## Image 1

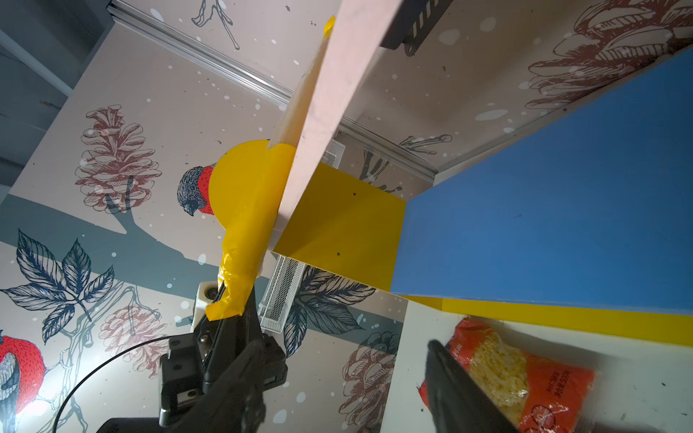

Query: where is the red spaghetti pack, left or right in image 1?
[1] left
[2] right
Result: [2] right
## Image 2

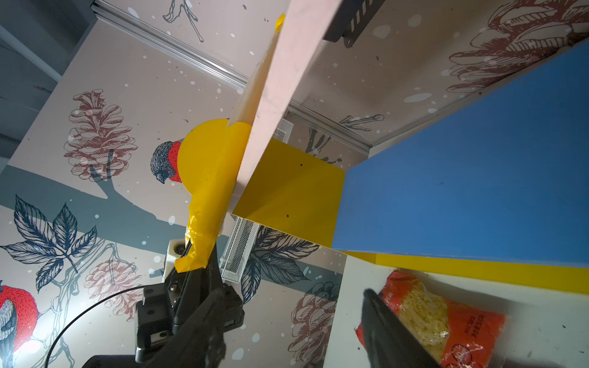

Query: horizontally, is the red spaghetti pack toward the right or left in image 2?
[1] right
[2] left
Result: [1] right
